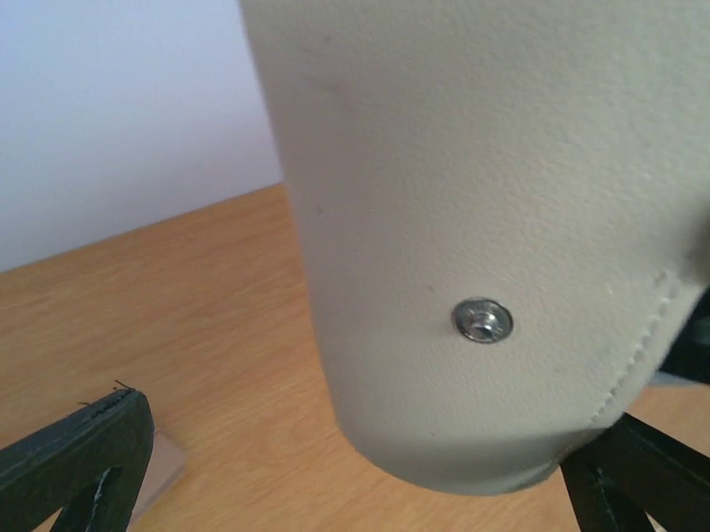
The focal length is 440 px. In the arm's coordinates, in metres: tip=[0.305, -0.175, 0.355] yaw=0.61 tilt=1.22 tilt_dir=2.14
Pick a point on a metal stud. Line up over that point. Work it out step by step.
Metal stud: at (483, 321)
Where the gripper would land: below the picture
Error right in the picture ≈ 0.019 m
Error up in the picture ≈ 0.003 m
Picture right, in the arm's axes = (cos(yaw), sin(yaw)) = (cos(0.61), sin(0.61)) = (0.820, 0.573)
Picture up, in the arm's axes = (-sin(yaw), cos(yaw)) = (-0.573, 0.820)
Move = error right * picture right + error up * picture up = 0.019 * (0.820, 0.573) + 0.003 * (-0.573, 0.820) = (0.014, 0.013) m
Goal = tip + move = (0.305, -0.175) + (0.014, 0.013) = (0.319, -0.162) m
Distance to move = sqrt(0.014^2 + 0.013^2) = 0.019 m
Lined up already (within 0.02 m)? 0.019 < 0.02, so yes
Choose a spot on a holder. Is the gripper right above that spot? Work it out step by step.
Holder: at (466, 166)
Where the gripper would land: below the picture
Error right in the picture ≈ 0.012 m
Error up in the picture ≈ 0.015 m
Picture right, in the arm's axes = (cos(yaw), sin(yaw)) = (cos(0.61), sin(0.61)) = (0.820, 0.573)
Picture up, in the arm's axes = (-sin(yaw), cos(yaw)) = (-0.573, 0.820)
Move = error right * picture right + error up * picture up = 0.012 * (0.820, 0.573) + 0.015 * (-0.573, 0.820) = (0.001, 0.019) m
Goal = tip + move = (0.305, -0.175) + (0.001, 0.019) = (0.306, -0.156) m
Distance to move = sqrt(0.001^2 + 0.019^2) = 0.019 m
Lined up (within 0.02 m)? 0.019 < 0.02, so yes
